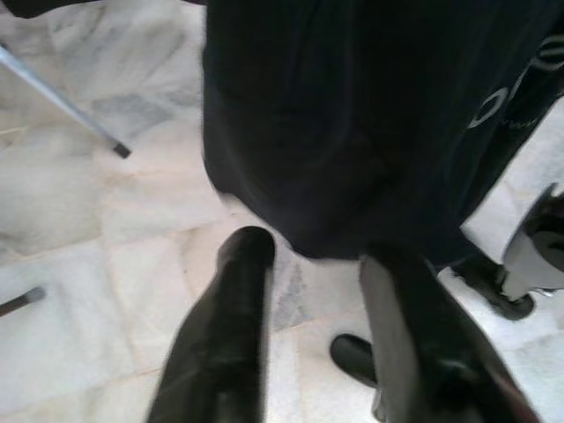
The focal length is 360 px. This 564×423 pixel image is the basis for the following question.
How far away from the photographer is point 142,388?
69.3 cm

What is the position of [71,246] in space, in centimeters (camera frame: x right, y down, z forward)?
(-46.5, 7.9, 78.0)

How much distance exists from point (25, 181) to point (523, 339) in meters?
1.119

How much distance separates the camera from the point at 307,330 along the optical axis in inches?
27.73

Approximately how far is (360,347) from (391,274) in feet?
2.150

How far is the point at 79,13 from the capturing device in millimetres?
934

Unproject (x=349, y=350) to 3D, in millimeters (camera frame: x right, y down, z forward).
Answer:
(124, 265, 674)

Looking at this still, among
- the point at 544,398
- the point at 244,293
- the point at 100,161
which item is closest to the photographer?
the point at 244,293

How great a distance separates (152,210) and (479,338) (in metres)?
0.795

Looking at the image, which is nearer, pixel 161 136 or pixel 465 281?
pixel 465 281

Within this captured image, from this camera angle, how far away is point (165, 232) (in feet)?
2.540

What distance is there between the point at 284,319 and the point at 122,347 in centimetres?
32.9

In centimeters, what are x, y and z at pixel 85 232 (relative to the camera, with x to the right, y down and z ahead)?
(-43.7, 4.8, 78.6)

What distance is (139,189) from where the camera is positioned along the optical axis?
2.641ft

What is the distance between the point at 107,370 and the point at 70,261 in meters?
0.244

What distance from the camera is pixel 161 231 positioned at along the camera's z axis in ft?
2.544

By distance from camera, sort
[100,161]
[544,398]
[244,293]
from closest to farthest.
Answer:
[244,293] → [544,398] → [100,161]

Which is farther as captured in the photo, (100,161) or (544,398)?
(100,161)

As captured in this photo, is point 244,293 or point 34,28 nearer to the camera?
point 244,293

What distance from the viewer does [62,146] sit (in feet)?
2.766

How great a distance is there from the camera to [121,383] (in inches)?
27.45

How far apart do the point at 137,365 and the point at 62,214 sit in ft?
1.237

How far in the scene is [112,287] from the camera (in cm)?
74.8
